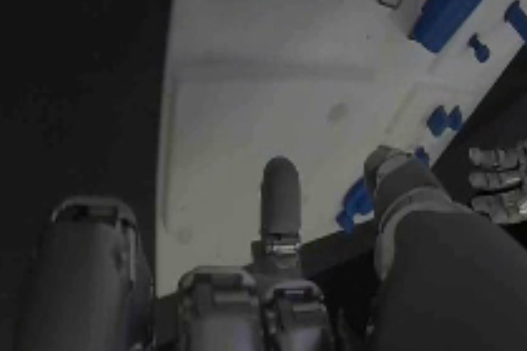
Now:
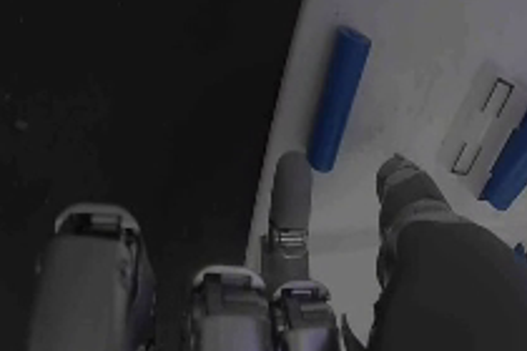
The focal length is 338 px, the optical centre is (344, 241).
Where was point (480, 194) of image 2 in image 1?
[410, 32]
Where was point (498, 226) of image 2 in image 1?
[432, 80]
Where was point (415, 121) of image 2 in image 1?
out of view
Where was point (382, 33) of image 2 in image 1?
out of view
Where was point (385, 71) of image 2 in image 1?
out of view
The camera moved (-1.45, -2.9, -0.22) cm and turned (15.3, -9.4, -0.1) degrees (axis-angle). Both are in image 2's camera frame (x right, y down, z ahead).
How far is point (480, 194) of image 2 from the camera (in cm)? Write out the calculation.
Match in image 1: (410, 32)
Lens distortion: too large to triangulate
Estimated depth ≈ 22.7 cm
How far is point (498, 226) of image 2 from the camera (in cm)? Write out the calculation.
Match in image 1: (432, 80)
Lens distortion: too large to triangulate
Estimated depth ≈ 30.7 cm
